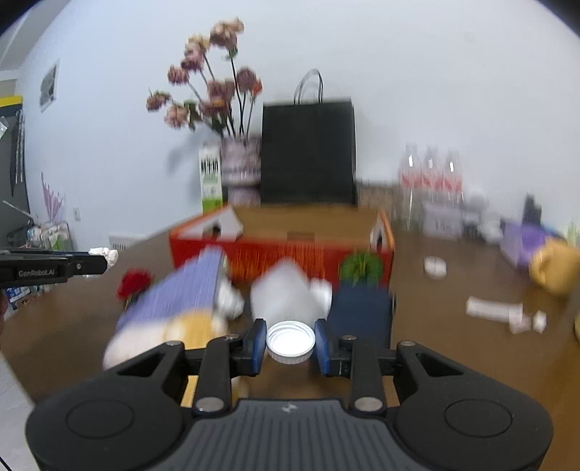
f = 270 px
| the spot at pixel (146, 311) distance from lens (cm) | 28 |
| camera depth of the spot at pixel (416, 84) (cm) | 58 |
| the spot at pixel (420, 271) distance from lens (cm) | 41 |
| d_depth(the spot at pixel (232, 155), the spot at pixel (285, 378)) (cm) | 49 |
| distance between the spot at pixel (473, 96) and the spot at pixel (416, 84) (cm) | 18 |
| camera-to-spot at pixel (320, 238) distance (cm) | 56 |
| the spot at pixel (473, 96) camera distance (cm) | 53 |
